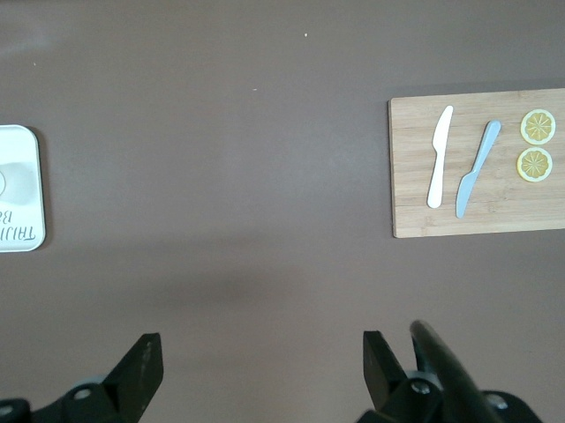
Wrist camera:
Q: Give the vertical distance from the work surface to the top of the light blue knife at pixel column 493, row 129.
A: Its top is 1.5 cm up.
